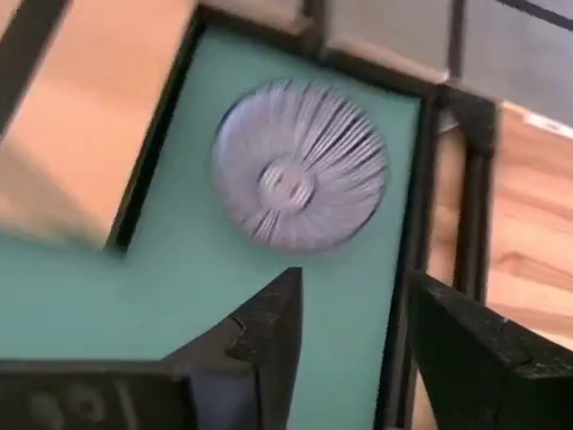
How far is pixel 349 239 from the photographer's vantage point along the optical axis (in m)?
0.326

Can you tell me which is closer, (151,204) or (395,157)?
(151,204)

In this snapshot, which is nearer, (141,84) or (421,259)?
(141,84)

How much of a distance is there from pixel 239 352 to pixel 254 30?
1.121ft

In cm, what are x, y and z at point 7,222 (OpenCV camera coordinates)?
(-17.6, 0.5, 25.8)

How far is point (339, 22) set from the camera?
354 mm

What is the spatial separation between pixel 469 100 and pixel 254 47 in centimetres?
22.5

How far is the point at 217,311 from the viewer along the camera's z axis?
290 millimetres

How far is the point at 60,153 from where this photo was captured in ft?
0.800

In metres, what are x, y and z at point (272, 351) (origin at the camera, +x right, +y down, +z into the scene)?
(-0.002, 0.023, 0.066)

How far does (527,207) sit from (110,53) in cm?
39.4

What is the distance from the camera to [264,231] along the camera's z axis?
31.3 centimetres

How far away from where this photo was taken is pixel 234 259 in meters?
0.303

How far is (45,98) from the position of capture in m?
0.248

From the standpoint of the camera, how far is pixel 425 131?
1.223 ft

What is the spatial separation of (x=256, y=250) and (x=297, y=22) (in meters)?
0.208

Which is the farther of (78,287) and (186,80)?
(186,80)

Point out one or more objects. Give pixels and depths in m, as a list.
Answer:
- grey-blue bowl [302,165]: 0.330 m
